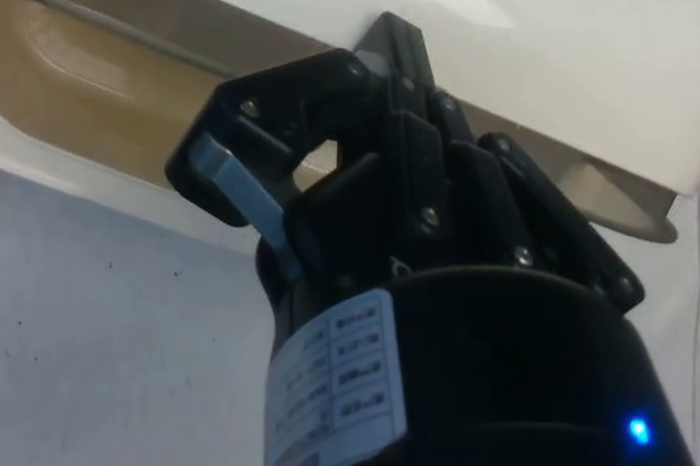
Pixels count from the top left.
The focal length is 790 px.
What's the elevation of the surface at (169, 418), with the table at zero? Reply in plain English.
Measured up from the table, the surface at (169, 418) is at 0.0 cm.

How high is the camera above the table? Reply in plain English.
The camera is 50.4 cm above the table.

